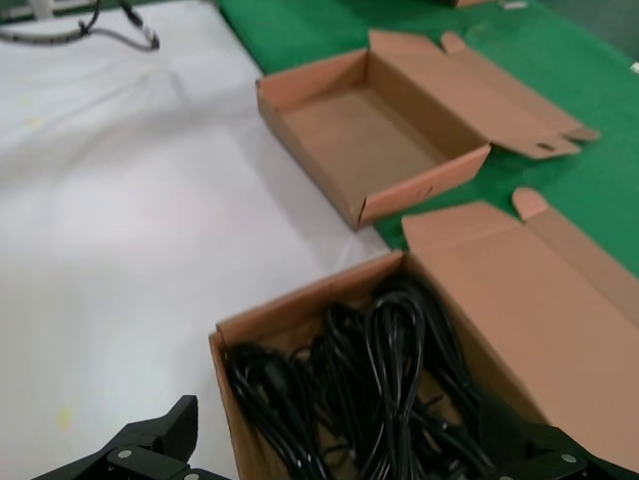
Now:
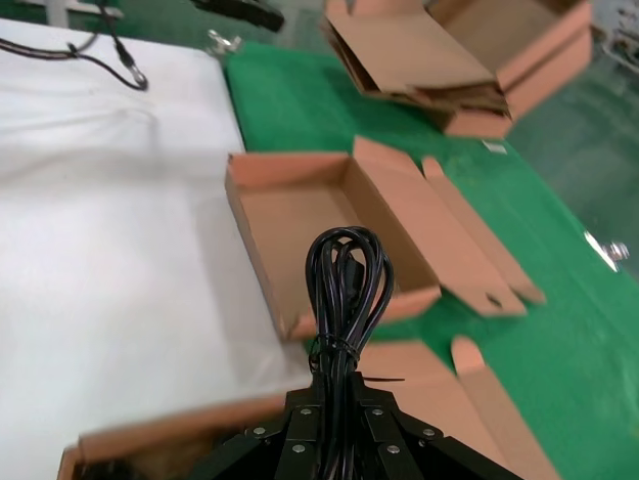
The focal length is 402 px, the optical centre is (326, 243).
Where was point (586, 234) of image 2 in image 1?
[635, 66]
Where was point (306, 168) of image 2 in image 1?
[329, 74]
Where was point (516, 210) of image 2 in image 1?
[551, 60]
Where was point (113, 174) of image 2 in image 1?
[158, 131]
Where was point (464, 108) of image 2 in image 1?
out of view
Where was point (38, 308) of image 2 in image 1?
[141, 252]
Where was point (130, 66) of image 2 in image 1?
[139, 25]
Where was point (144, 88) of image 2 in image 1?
[157, 47]
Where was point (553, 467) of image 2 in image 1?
[636, 278]
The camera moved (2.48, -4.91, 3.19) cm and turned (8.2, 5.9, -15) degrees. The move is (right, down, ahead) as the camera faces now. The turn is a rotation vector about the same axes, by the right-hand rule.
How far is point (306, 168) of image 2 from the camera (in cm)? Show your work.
Same point in image 1: (329, 74)
Lens distortion: small
Without the rotation = (329, 74) rotated by (-8.2, -5.9, 15) degrees = (323, 139)
Shift in y = 139 - 168 = -29 px
Pixels from centre = 139 - 243 = -104 px
Depth = (focal length · move down - pixels from centre · move ahead) / shift = (402 · (-4.91) - (-104) · 3.19) / (-29) = (-1973.82 - (-331.76)) / (-29) = -1642.06 / (-29) = 56.6 cm
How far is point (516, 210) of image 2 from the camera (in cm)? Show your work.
Same point in image 1: (551, 60)
Lens distortion: small
Without the rotation = (551, 60) rotated by (-8.2, -5.9, 15) degrees = (520, 185)
Shift in y = 185 - 210 = -25 px
Pixels from centre = 185 - 243 = -58 px
Depth = (focal length · move down - pixels from centre · move ahead) / shift = (402 · (-4.91) - (-58) · 3.19) / (-25) = (-1973.82 - (-185.02)) / (-25) = -1788.8 / (-25) = 71.6 cm
